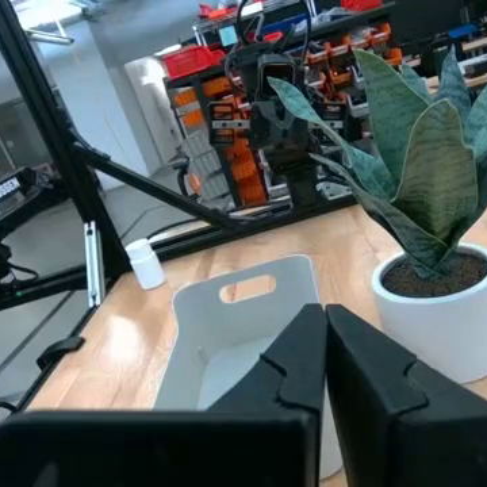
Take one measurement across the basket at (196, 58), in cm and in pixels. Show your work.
Real size ≈ 30.0 cm
Edge pixels: (167, 68), (218, 50)
Apparent size = √((218 − 167)² + (68 − 50)²) = 54 px
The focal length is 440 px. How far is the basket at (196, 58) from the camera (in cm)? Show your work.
Depth = focal length × real size ÷ apparent size = 440 × 30.0 ÷ 54 = 244.4 cm
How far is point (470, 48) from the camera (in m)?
3.513
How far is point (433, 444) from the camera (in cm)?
4.7
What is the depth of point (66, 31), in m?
4.600
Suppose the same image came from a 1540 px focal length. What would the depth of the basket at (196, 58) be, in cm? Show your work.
Depth = focal length × real size ÷ apparent size = 1540 × 30.0 ÷ 54 = 855.6 cm
